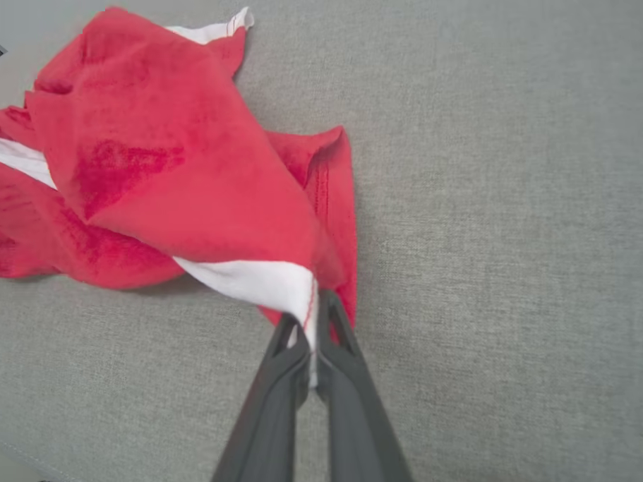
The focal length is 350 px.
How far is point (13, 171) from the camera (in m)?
0.188
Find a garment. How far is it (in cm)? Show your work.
Position in the image: (153, 173)
Edges: (129, 288), (171, 29)
Apparent span = √((171 − 129)² + (288 − 29)²) = 262 px
True span ≈ 13.7 cm
Depth = focal length × true span / apparent span = 350 × 13.7 / 262 = 18.3 cm
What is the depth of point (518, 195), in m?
0.140
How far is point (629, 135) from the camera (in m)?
0.133
